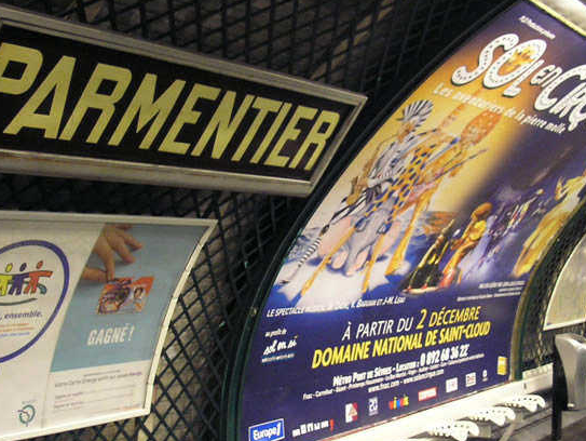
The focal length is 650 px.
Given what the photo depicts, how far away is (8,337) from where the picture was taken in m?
2.25

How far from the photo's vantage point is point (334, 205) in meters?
3.21

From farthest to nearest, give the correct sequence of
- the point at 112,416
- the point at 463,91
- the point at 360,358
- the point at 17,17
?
the point at 360,358, the point at 463,91, the point at 112,416, the point at 17,17

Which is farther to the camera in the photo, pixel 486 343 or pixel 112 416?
pixel 486 343

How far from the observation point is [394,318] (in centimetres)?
406

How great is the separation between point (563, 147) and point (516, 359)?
195cm

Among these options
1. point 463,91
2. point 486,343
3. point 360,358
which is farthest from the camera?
point 486,343

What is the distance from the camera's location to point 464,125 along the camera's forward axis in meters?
3.54

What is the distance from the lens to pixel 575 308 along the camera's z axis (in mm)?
6413

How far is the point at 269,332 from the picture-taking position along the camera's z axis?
3.21m

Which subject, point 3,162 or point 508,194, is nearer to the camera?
point 3,162

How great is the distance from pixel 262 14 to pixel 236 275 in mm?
1203

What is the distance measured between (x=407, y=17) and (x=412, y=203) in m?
1.23

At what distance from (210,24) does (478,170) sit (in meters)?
2.09

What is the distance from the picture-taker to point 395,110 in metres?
2.98

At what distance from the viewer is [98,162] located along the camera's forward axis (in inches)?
79.2

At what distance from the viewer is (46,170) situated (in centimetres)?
192

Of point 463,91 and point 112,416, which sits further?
point 463,91

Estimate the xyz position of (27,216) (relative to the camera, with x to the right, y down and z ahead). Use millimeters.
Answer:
(-866, -12, 2138)

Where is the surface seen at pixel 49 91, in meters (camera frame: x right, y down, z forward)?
(-0.68, -0.36, 1.84)

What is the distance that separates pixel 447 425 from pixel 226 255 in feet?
6.85

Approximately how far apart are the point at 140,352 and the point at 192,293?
42 cm

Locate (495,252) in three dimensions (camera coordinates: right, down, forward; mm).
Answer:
(1494, 235, 4803)
